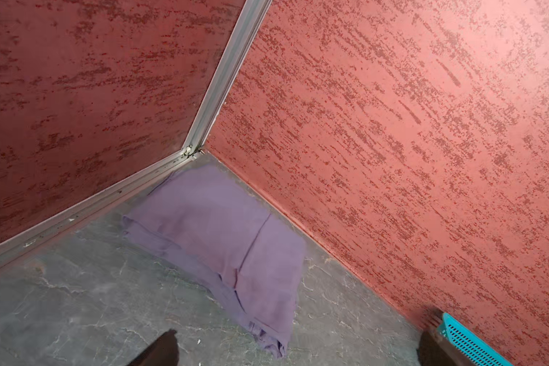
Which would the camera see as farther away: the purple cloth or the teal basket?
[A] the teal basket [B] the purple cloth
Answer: A
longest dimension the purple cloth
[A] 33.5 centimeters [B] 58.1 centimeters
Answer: A
